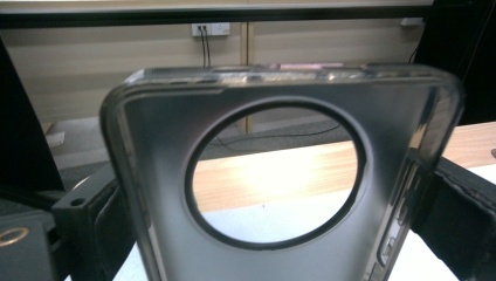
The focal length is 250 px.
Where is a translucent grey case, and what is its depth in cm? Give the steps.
Pixel: (394, 102)
Endpoints: (117, 172), (431, 172)
Size in pixels = 431 − 117 = 314 px
True size ≈ 7.6 cm
Depth = focal length × true size ÷ size in pixels = 250 × 7.6 ÷ 314 = 6.1 cm
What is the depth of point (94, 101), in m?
1.177
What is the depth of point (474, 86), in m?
1.166
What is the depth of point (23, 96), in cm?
80.3
